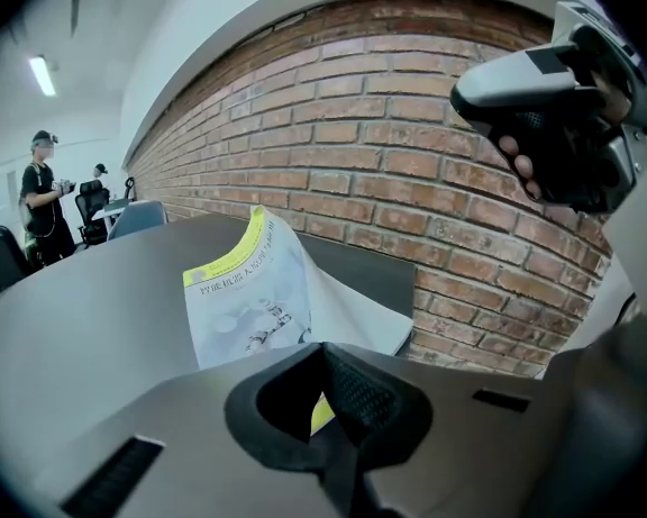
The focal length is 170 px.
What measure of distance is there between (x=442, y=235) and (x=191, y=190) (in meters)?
1.10

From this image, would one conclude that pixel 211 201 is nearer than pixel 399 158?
No

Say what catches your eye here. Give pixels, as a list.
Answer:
- book (247,301)
- grey table (85,314)

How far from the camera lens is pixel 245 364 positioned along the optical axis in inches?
2.79

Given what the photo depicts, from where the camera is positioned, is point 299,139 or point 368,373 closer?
point 368,373

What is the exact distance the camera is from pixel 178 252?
31.6 centimetres

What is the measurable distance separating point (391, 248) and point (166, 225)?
2.502 ft

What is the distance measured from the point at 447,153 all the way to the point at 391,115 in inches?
5.55

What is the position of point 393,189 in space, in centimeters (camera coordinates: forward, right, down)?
(34.2, 15.3, -15.2)

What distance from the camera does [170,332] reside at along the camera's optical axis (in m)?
0.14

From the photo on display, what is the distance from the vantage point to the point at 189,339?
144 mm

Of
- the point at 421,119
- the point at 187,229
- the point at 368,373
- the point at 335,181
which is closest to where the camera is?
the point at 368,373

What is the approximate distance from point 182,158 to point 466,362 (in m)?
1.54

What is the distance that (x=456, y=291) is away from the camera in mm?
339

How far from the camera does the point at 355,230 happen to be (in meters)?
0.41

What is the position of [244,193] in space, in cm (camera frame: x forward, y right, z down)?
(55.6, -28.3, -23.5)

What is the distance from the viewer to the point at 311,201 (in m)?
0.45

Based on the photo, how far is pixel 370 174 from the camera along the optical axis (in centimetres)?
35.6
